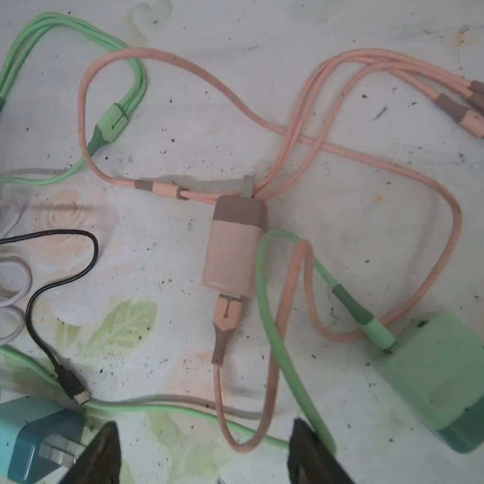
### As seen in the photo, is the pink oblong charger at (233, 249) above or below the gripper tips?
Above

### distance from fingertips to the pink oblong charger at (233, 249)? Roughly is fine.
Around 8 centimeters

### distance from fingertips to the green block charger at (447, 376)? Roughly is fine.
Around 12 centimeters

